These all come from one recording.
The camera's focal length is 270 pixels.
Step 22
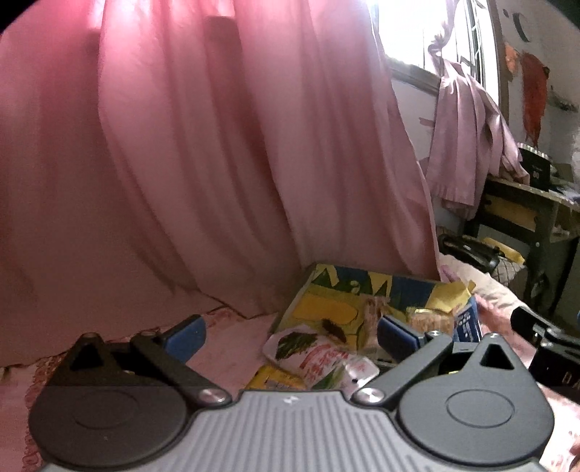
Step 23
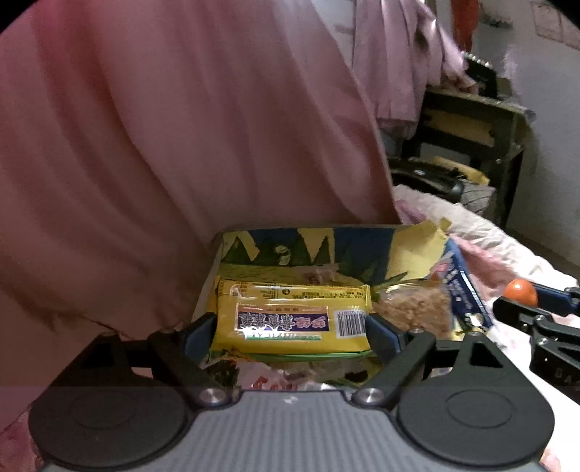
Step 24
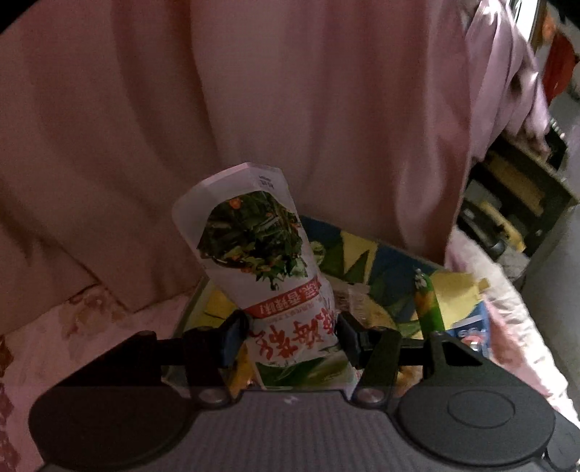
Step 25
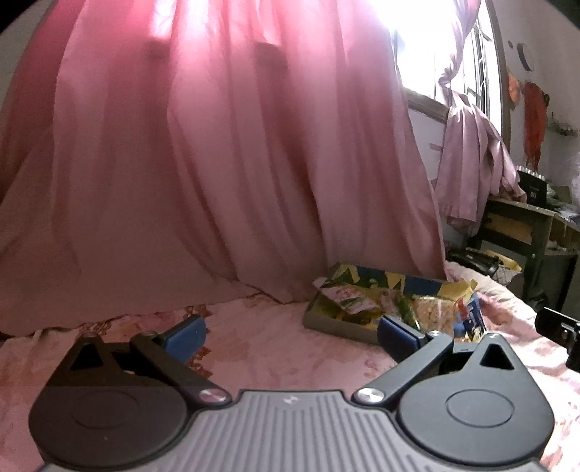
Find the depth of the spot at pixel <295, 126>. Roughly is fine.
Approx. 0.55 metres.
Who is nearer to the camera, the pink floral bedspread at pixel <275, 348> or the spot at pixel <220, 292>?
The pink floral bedspread at pixel <275, 348>.
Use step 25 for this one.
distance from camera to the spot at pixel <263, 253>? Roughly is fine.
Approx. 0.60 metres.
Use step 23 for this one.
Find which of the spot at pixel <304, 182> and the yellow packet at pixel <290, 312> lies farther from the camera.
The spot at pixel <304, 182>.
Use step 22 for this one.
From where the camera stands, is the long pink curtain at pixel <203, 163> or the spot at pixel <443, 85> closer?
The long pink curtain at pixel <203, 163>.
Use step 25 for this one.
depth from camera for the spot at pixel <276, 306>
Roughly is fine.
Approx. 0.53 metres.
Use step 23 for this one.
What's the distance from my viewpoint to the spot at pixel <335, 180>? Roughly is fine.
Approx. 0.37 metres.
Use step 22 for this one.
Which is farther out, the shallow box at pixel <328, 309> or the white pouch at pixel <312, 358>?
The shallow box.
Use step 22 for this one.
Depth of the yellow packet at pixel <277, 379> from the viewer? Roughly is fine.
Approx. 0.33 metres.
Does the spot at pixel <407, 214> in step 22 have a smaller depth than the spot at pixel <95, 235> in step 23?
No.
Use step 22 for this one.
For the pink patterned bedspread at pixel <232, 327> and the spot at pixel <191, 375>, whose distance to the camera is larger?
The pink patterned bedspread at pixel <232, 327>.
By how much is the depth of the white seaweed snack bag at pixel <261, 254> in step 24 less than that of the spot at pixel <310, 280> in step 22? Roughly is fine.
0.45 metres.
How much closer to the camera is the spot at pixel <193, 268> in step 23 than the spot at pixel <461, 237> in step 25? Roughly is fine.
0.54 metres.
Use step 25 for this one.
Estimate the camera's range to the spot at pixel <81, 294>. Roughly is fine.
Approx. 0.39 metres.
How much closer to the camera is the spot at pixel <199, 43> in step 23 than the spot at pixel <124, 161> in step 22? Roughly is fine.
0.12 metres.
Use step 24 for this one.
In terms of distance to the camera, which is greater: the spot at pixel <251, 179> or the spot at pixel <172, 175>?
The spot at pixel <172, 175>.
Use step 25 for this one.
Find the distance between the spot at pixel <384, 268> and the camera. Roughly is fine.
Approx. 0.66 metres.
